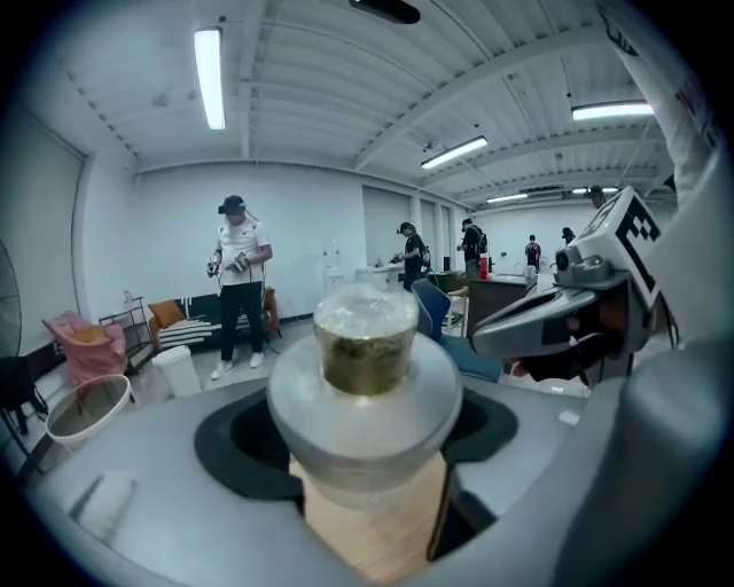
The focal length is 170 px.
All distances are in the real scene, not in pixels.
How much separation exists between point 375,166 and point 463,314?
3248 mm

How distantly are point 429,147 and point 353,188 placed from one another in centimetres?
157.9

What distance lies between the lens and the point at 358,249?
3323mm

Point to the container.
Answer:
(365,343)

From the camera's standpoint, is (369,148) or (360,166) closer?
(369,148)

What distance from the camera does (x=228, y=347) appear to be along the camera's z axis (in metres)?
1.385

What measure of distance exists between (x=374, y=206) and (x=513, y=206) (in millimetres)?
4489

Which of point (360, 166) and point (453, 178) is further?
point (453, 178)

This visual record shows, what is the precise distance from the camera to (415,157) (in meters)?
2.721

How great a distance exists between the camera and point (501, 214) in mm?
4426

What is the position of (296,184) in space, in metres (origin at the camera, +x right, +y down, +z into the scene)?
(-1.144, -1.813, 2.551)

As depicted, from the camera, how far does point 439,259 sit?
4682mm

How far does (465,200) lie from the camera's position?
436.3cm

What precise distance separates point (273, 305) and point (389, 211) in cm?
308.7

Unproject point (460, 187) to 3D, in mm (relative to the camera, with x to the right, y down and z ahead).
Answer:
(2606, -2801, 3917)

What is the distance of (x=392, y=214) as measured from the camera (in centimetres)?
374.3

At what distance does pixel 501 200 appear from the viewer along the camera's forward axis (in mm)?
3830

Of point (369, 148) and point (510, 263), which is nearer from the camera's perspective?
point (369, 148)
